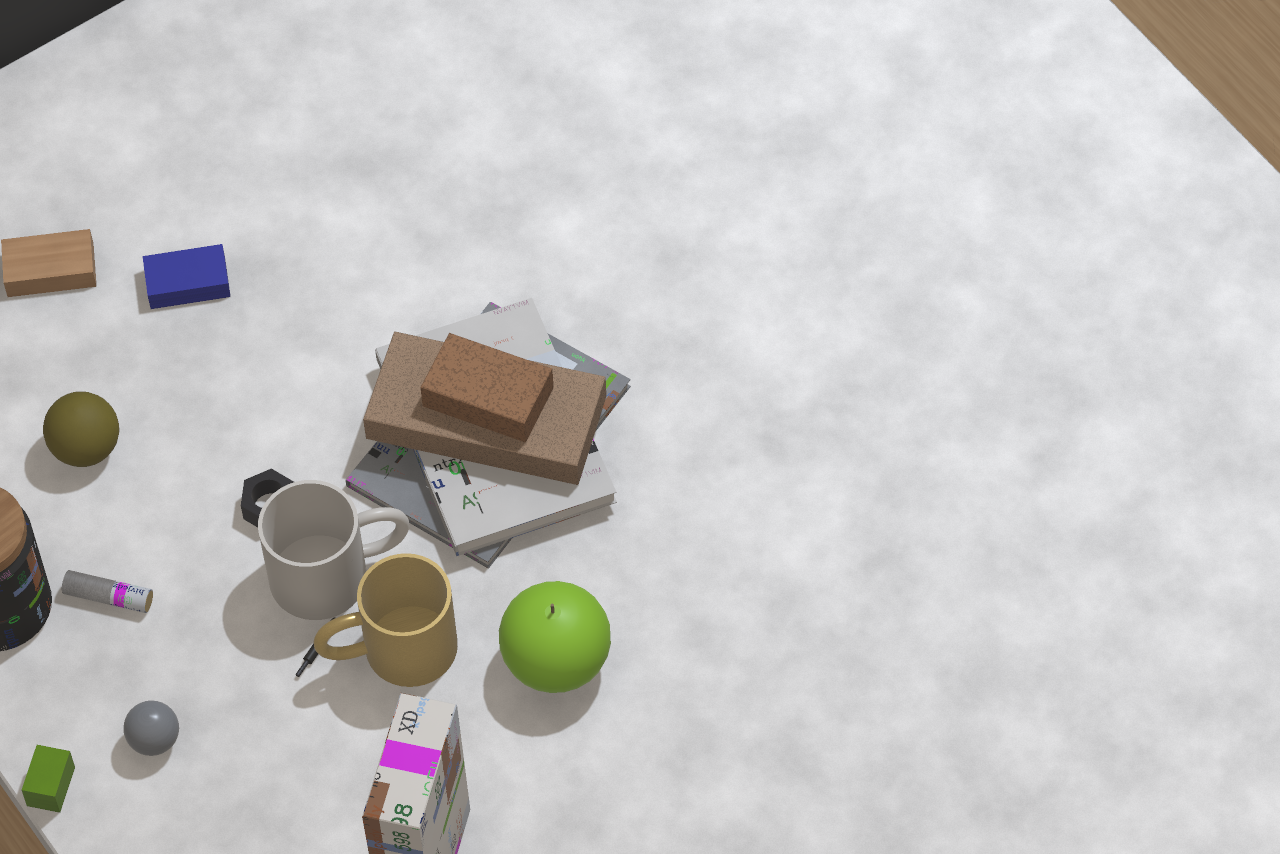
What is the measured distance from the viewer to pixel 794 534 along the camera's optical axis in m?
2.957

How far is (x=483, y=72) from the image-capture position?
3.184m

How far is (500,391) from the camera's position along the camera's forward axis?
2.928 metres

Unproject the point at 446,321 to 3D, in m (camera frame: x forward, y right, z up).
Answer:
(3.061, -0.149, 0.081)

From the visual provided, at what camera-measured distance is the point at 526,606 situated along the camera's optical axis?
284.9 centimetres

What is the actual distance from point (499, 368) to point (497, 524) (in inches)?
4.53

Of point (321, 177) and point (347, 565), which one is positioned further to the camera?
point (321, 177)

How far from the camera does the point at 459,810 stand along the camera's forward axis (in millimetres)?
2798

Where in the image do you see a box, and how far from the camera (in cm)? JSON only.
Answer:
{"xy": [487, 387], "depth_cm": 293.0}

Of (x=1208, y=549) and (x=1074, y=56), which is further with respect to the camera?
(x=1074, y=56)

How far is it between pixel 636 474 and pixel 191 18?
0.563 meters

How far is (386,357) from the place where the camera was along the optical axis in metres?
2.979

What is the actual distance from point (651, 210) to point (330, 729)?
0.508 meters

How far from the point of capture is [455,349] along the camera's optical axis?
294.8cm

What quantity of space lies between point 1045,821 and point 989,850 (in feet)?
0.153

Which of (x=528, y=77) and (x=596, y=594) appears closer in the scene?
(x=596, y=594)

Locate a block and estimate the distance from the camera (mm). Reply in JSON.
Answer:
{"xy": [48, 263], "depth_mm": 3072}

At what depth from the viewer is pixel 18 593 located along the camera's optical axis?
2.860m

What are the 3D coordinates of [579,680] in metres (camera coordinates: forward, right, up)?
(2.854, -0.043, -0.182)
